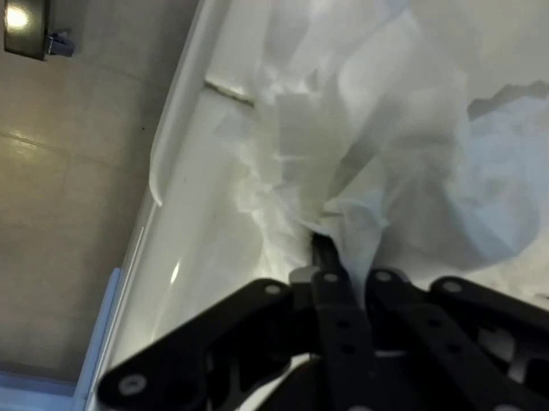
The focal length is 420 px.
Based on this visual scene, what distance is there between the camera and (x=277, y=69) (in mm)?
141

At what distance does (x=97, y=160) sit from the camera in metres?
0.98

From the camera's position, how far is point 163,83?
3.084 ft

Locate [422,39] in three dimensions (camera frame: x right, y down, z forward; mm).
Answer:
(50, -56, 145)

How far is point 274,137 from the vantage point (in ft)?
0.47

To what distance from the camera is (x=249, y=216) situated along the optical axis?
0.526ft

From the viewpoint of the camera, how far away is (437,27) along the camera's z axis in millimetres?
152

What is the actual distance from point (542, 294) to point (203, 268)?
0.17 m

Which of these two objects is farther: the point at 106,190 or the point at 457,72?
the point at 106,190

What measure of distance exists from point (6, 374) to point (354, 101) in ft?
4.36

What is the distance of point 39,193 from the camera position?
3.232 ft

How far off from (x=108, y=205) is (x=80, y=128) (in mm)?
195

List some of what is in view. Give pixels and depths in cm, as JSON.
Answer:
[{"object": "crumpled white tissue", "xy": [415, 143], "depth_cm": 14.5}]

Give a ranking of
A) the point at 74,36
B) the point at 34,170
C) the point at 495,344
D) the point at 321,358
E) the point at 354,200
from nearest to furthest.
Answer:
1. the point at 321,358
2. the point at 495,344
3. the point at 354,200
4. the point at 74,36
5. the point at 34,170

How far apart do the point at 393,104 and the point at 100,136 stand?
3.089ft

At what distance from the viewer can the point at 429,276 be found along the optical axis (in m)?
0.15

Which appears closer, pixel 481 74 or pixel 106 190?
pixel 481 74

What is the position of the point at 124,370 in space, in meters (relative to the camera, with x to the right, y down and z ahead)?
(-0.032, 0.035, 0.088)
